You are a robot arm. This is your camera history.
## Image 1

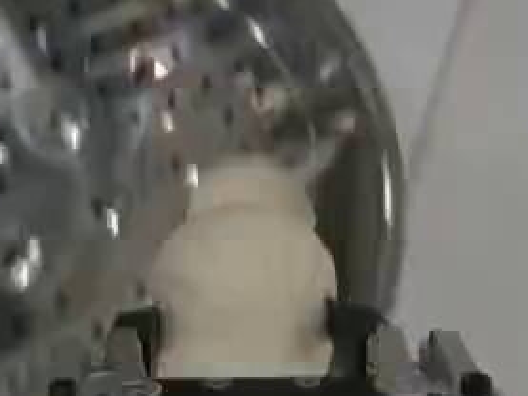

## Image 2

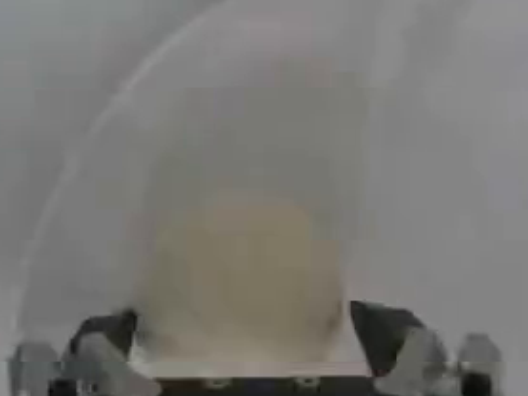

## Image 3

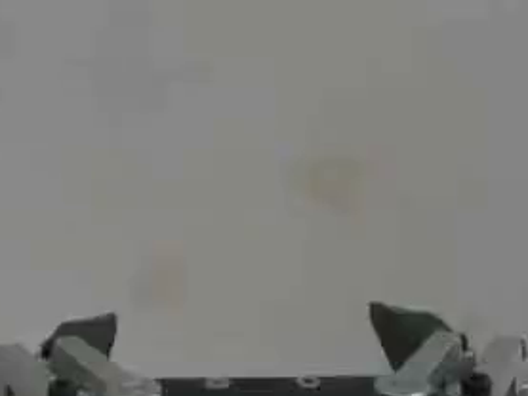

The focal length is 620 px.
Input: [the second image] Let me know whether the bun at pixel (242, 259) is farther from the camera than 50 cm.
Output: No.
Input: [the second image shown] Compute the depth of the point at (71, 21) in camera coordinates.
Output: 21.9 cm.
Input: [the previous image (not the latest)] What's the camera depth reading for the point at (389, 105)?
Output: 24.7 cm.
